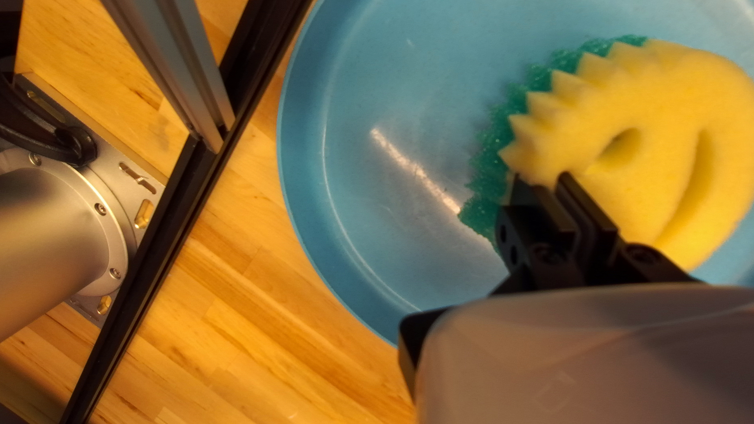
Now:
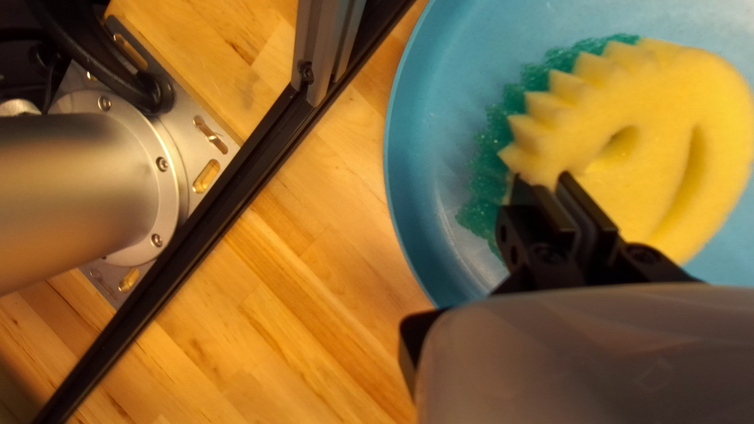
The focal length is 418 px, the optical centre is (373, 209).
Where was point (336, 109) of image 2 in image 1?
[243, 146]
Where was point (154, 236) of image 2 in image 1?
[112, 269]
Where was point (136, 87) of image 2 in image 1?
[56, 146]
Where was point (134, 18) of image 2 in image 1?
[42, 72]
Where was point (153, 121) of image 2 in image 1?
[83, 171]
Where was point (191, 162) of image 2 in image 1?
[127, 202]
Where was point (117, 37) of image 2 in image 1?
[30, 94]
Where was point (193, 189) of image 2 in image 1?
[136, 225]
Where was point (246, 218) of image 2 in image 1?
[189, 245]
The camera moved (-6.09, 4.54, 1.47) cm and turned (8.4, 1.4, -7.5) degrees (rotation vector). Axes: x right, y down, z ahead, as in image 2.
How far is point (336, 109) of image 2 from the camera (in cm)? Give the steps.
Match in image 1: (243, 146)
Lens distortion: small
Corrected for the turn = (243, 146) rotated by (-8.4, -1.4, 7.5) degrees = (239, 190)
Parallax in x = 239 − 336 = -97 px
Pixels from centre = 239 − 373 = -134 px
Depth = (focal length × move right − pixels from centre × move ahead) ÷ parallax = (418 × (-6.09) − (-134) × 1.47) ÷ (-97) = (-2545.62 − (-196.98)) ÷ (-97) = -2348.64 ÷ (-97) = 24.2 cm
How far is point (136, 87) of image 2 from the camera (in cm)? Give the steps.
Match in image 1: (56, 146)
Lens distortion: small
Corrected for the turn = (56, 146) rotated by (-8.4, -1.4, 7.5) degrees = (53, 166)
Parallax in x = 53 − 136 = -83 px
Pixels from centre = 53 − 373 = -320 px
Depth = (focal length × move right − pixels from centre × move ahead) ÷ parallax = (418 × (-6.09) − (-320) × 1.47) ÷ (-83) = (-2545.62 − (-470.4)) ÷ (-83) = -2075.22 ÷ (-83) = 25.0 cm
